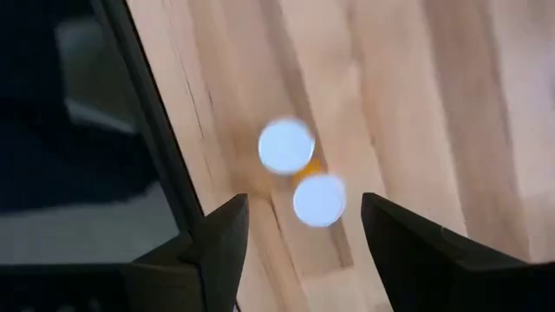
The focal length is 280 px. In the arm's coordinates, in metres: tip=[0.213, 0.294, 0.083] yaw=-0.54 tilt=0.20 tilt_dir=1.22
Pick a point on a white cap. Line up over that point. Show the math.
White cap: pixel (318, 198)
Where the gripper would land: (306, 186)
Offset right in the image: about 0.006 m
Offset up in the image: about -0.006 m
Image right, in the arm's axes = (cos(yaw), sin(yaw)) = (cos(-0.54), sin(-0.54)) = (0.858, -0.514)
Image up, in the arm's axes = (-sin(yaw), cos(yaw)) = (0.514, 0.858)
Move = offset right * image right + offset up * image up = 0.006 * (0.858, -0.514) + (-0.006) * (0.514, 0.858) = (0.002, -0.008) m
New position = tip + move = (0.213, 0.294) + (0.002, -0.008) = (0.215, 0.286) m
Distance to move = sqrt(0.002^2 + (-0.008)^2) = 0.008 m
Already lined up (within 0.02 m)? 0.008 < 0.02, so yes
